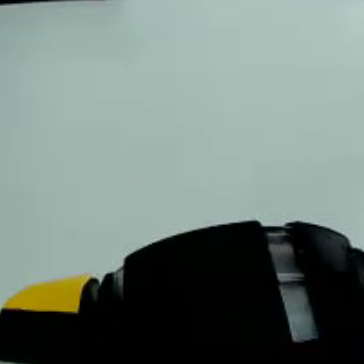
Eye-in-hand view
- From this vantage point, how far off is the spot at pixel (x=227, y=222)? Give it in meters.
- ~0.207 m.
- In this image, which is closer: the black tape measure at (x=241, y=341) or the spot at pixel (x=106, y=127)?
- The black tape measure at (x=241, y=341).
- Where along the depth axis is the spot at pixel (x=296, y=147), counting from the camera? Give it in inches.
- ~9.6 in.
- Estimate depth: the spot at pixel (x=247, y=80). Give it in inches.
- ~11.8 in.
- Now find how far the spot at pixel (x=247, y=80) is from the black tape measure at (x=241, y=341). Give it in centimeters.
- ~25.5 cm.
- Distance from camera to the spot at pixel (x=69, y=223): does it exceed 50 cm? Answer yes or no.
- No.
